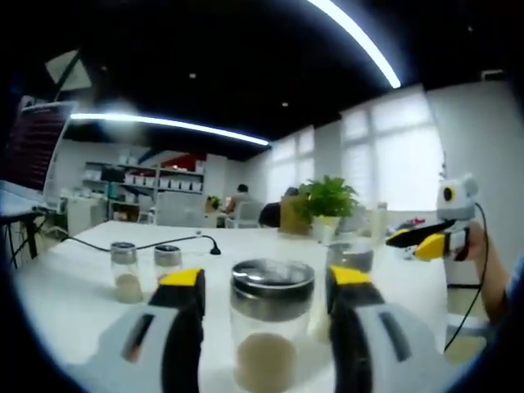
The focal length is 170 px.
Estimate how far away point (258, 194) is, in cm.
507.2
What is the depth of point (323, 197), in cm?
92.1
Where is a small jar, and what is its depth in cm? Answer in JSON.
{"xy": [168, 255], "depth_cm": 20.7}
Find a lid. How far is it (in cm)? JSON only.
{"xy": [272, 291], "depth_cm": 8.4}
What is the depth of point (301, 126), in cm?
365.5
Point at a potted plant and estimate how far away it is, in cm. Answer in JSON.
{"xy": [330, 201], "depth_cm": 90.6}
